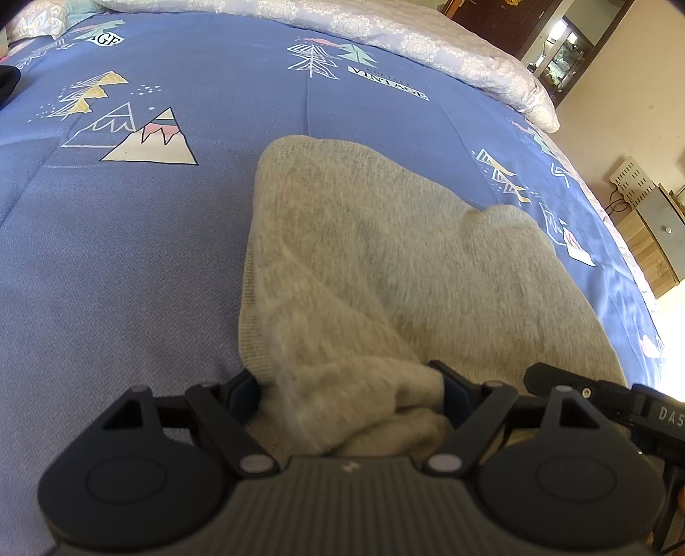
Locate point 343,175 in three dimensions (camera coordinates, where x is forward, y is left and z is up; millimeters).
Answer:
(151, 3, 59)

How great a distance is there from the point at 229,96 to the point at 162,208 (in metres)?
0.197

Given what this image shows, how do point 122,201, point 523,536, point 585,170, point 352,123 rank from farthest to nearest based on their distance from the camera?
point 585,170
point 352,123
point 122,201
point 523,536

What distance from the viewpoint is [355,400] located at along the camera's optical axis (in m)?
0.096

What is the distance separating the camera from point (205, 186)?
8.25 inches

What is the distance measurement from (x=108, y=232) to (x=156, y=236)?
0.121ft

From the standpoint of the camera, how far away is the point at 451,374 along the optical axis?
0.116 m

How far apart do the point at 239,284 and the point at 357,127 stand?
0.866ft

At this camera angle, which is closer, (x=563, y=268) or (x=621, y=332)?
(x=563, y=268)

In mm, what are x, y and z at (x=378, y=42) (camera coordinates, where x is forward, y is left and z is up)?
(633, -74, 650)

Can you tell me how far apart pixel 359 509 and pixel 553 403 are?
6.6 cm

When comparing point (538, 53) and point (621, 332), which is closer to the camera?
point (621, 332)

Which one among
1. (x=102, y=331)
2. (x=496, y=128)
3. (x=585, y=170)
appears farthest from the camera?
(x=585, y=170)

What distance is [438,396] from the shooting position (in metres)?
0.112

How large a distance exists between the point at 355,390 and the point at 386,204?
0.333 ft

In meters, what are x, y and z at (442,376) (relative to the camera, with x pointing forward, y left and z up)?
(0.117, -0.035, -0.031)

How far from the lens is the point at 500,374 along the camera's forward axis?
0.154 meters

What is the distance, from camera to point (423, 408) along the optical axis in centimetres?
10.9

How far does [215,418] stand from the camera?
73 mm

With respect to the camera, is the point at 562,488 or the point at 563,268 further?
the point at 563,268

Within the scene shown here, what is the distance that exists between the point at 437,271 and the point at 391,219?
36mm

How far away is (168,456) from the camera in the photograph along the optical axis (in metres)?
0.056

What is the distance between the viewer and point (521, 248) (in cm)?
19.7
